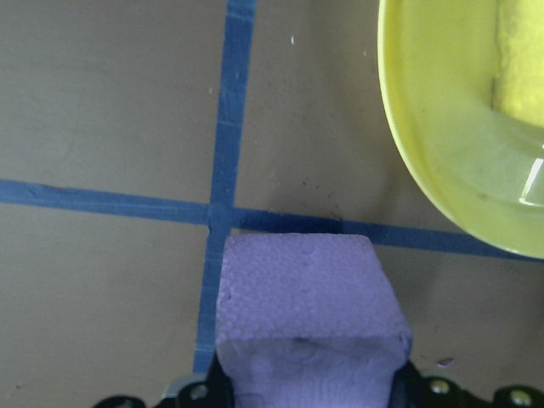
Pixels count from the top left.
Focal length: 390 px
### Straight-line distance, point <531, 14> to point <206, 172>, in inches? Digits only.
4.9

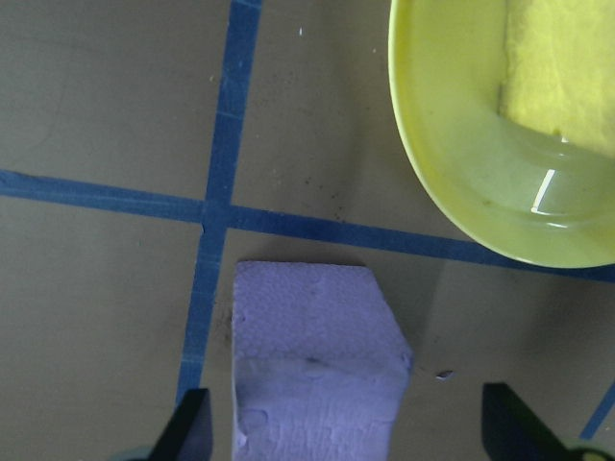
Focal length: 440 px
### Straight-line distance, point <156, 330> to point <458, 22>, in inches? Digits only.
6.9

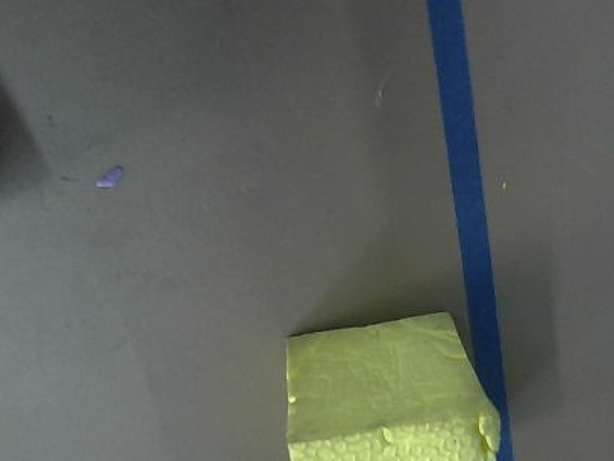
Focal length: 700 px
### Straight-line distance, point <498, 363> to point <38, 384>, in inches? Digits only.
6.7

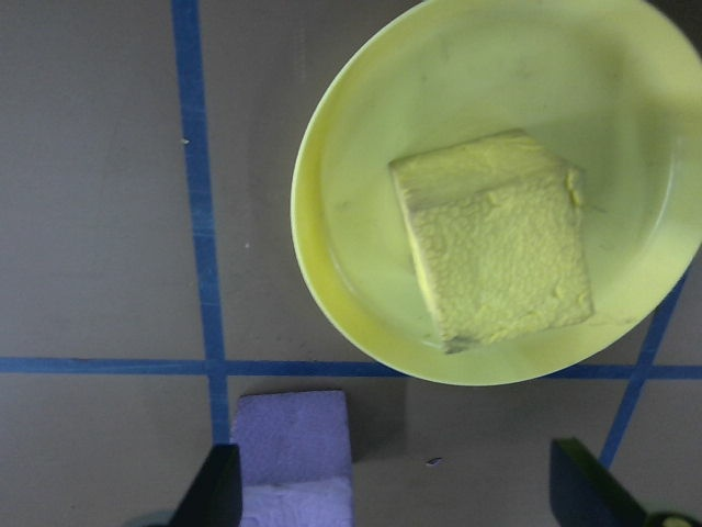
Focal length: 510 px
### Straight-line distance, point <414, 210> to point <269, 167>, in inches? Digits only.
3.0

